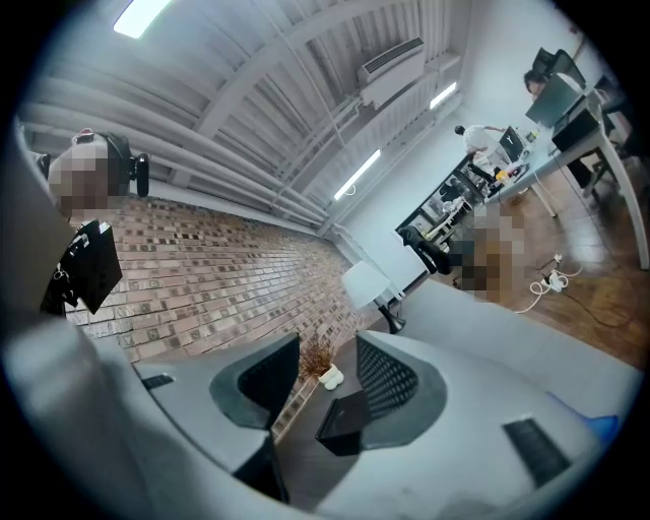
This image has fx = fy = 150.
Input: farther from camera: pixel (x=430, y=161) or pixel (x=279, y=229)?
Output: pixel (x=430, y=161)
Input: how far apart pixel (x=247, y=337) and pixel (x=260, y=121)
Output: 2.10 m
Input: What is the depth value of pixel (x=373, y=232)?
Output: 3.64 m
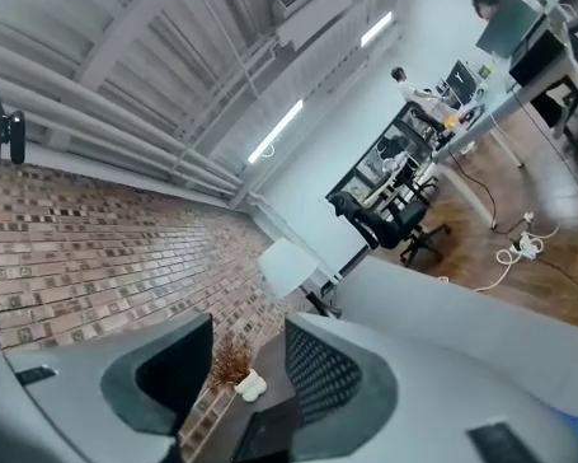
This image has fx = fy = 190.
Input: farther from camera: pixel (x=159, y=70) or pixel (x=309, y=62)?
Output: pixel (x=309, y=62)
Input: how far apart pixel (x=297, y=92) and pixel (x=240, y=162)
Output: 1.53 m
Input: What is the depth value of pixel (x=297, y=92)?
Output: 2.68 m
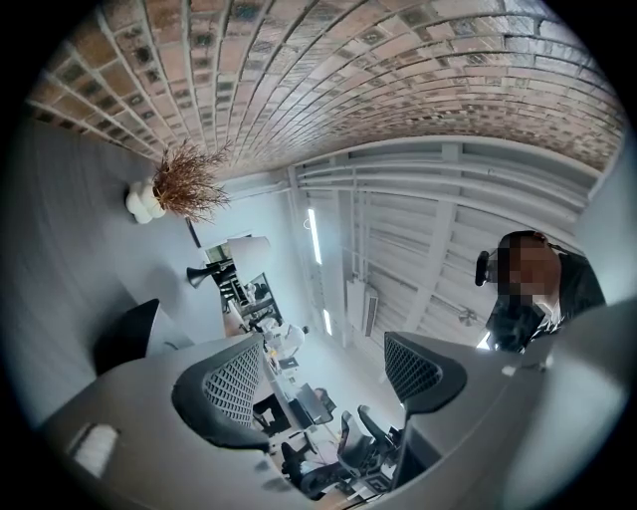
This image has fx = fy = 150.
Input: farther from camera: pixel (x=393, y=274) or pixel (x=450, y=247)?
Output: pixel (x=393, y=274)
Input: how far apart pixel (x=370, y=145) and pixel (x=371, y=331)
Output: 3.67 m
Input: What is the depth value of pixel (x=370, y=145)?
Output: 1.40 m
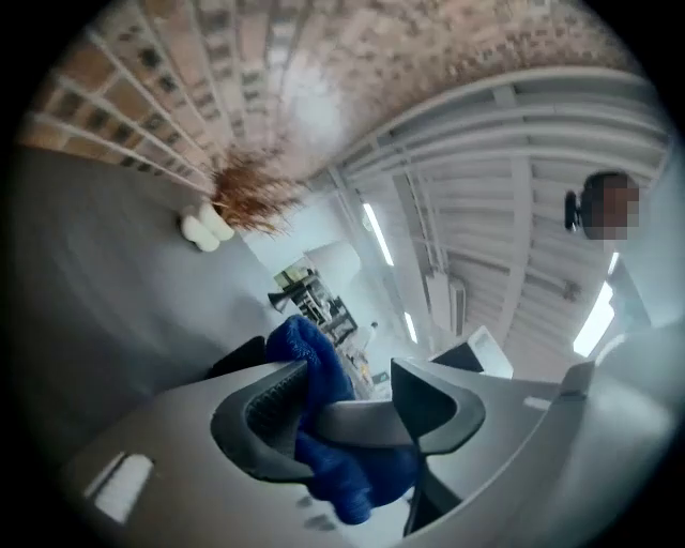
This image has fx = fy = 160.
Input: farther from camera: pixel (x=378, y=257) or the cloth near (x=321, y=369)?
Output: pixel (x=378, y=257)
Input: how far apart the cloth near (x=321, y=369) and pixel (x=426, y=301)
Output: 3.60 m
Input: What is the depth value of pixel (x=353, y=367)?
Output: 1.44 m
